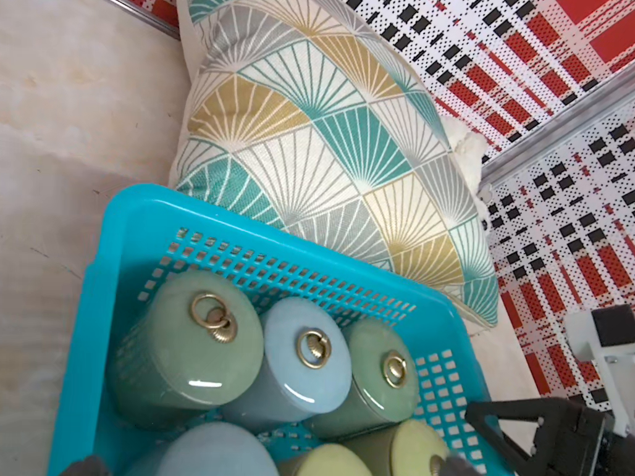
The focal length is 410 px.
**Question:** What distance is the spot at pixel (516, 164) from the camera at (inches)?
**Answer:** 36.2 in from the camera.

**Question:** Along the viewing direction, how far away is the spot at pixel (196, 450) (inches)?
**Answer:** It's roughly 8.2 in from the lens.

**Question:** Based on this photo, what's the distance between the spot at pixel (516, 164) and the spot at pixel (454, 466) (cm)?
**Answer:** My estimate is 92.6 cm.

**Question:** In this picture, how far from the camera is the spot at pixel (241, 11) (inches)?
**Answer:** Looks like 13.8 in.

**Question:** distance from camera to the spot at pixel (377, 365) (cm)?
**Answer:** It's roughly 33.7 cm from the lens.

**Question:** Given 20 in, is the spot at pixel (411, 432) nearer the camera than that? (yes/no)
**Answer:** yes

